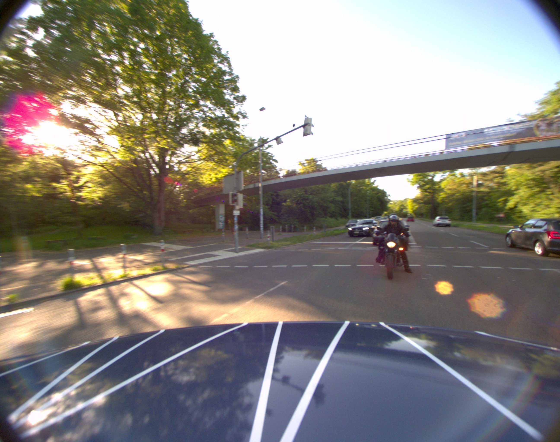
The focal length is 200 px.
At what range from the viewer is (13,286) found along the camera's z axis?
18.3 feet

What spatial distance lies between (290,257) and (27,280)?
883 centimetres

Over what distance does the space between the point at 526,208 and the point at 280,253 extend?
31.1 m

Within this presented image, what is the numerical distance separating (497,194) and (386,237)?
32.6m

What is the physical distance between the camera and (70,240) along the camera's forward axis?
16.1m

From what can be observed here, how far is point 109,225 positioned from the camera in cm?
3240

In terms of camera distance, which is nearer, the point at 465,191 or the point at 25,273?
the point at 25,273

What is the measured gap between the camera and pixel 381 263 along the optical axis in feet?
18.3

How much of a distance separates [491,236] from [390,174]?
27.2 feet

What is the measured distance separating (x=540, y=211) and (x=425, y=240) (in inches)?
743

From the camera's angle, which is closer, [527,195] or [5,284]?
[5,284]

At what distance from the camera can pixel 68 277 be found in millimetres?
6459

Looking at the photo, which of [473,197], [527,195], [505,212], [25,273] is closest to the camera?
[25,273]

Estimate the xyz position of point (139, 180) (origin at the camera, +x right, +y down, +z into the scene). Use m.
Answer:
(-11.63, -3.53, 16.16)

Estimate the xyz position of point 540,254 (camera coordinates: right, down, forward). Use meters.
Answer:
(10.53, 1.28, 7.99)

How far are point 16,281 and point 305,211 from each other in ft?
72.2

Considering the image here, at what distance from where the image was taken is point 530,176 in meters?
21.0

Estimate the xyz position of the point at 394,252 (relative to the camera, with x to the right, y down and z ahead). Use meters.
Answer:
(2.90, 0.75, 5.03)

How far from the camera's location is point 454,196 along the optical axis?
4711 centimetres

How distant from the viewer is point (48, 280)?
613 cm

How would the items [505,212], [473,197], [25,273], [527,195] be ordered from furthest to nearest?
[473,197]
[505,212]
[527,195]
[25,273]

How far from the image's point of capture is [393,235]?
18.6 feet

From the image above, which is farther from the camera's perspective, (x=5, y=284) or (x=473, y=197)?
(x=473, y=197)
